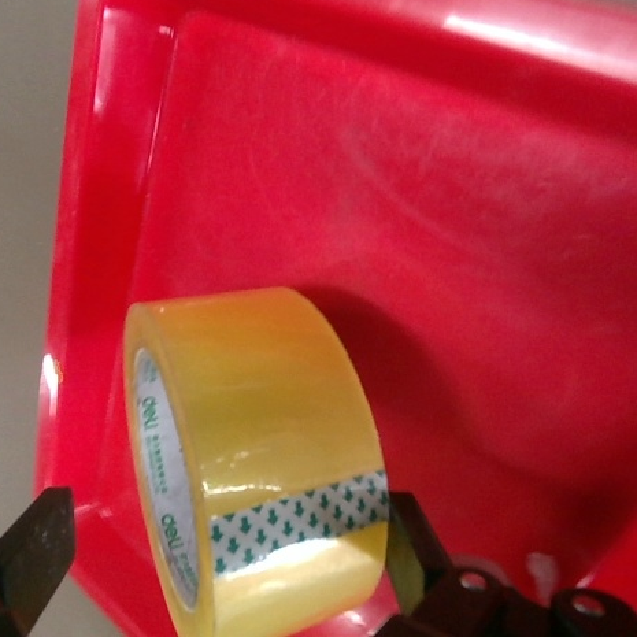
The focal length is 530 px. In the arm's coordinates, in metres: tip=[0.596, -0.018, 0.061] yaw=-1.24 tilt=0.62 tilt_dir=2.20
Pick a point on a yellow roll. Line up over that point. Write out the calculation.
Yellow roll: at (260, 466)
Where the gripper would land: (325, 424)
Offset right in the picture ≈ 0.024 m (as if seen from straight overhead; perspective puts the point's pixel left of the landing spot)
Offset up in the picture ≈ 0.032 m (as if seen from straight overhead; perspective puts the point's pixel below the landing spot)
Picture right, in the arm's axes = (cos(yaw), sin(yaw)) = (cos(-1.24), sin(-1.24)) = (0.325, -0.946)
Picture up, in the arm's axes = (-sin(yaw), cos(yaw)) = (0.946, 0.325)
Move = offset right × picture right + offset up × picture up = 0.024 × (0.325, -0.946) + 0.032 × (0.946, 0.325) = (0.038, -0.012) m
Target = tip + move = (0.596, -0.018) + (0.038, -0.012) = (0.634, -0.030) m
Length of the move = √(0.038² + (-0.012)²) = 0.040 m
Lined up before moving (within 0.02 m)? 0.040 ≥ 0.02, so no
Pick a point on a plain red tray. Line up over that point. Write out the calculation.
Plain red tray: at (462, 160)
Where the gripper would land: (325, 424)
Offset right in the picture ≈ 0.044 m
Offset up in the picture ≈ 0.101 m
Picture right, in the arm's axes = (cos(yaw), sin(yaw)) = (cos(-1.24), sin(-1.24)) = (0.325, -0.946)
Picture up, in the arm's axes = (-sin(yaw), cos(yaw)) = (0.946, 0.325)
Move = offset right × picture right + offset up × picture up = 0.044 × (0.325, -0.946) + 0.101 × (0.946, 0.325) = (0.110, -0.009) m
Target = tip + move = (0.596, -0.018) + (0.110, -0.009) = (0.706, -0.027) m
Length of the move = √(0.110² + (-0.009)²) = 0.110 m
Lined up before moving (within 0.02 m)? 0.110 ≥ 0.02, so no
